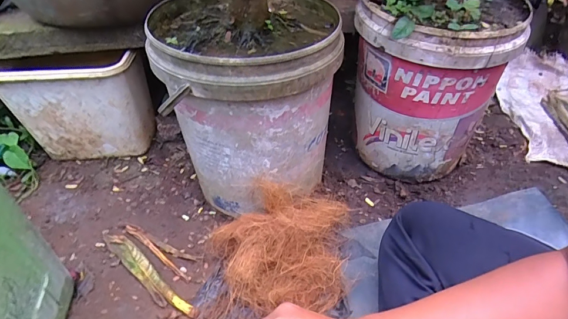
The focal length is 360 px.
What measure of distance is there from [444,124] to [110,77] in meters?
0.648

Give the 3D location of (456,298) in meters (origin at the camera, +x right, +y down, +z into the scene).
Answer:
(0.179, 0.144, 0.353)

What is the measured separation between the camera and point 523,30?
539mm

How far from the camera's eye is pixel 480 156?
82.9cm

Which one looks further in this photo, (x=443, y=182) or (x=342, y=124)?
(x=342, y=124)

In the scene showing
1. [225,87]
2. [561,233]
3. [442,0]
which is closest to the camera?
[225,87]

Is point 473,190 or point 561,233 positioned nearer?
point 561,233

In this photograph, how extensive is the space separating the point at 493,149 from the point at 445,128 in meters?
0.298

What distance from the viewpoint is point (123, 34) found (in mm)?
730

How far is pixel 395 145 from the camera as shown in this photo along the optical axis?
71.4 centimetres

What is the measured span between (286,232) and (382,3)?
41.9 cm

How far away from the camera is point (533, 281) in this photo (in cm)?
33.7

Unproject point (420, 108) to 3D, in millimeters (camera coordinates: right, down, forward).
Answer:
(252, -93, 631)

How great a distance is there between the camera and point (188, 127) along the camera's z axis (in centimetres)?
60.2

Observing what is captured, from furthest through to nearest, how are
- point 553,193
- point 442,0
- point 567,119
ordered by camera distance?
point 567,119 > point 553,193 > point 442,0

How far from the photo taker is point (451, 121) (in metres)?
0.639

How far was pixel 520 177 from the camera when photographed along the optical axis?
775 millimetres

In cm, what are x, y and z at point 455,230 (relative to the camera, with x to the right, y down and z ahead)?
(23.5, 9.8, 46.5)

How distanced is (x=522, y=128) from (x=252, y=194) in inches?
29.17

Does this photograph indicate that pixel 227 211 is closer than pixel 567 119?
Yes

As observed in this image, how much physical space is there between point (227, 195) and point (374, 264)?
11.65 inches

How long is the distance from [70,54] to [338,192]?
0.617 metres

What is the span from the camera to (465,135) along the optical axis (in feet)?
2.272
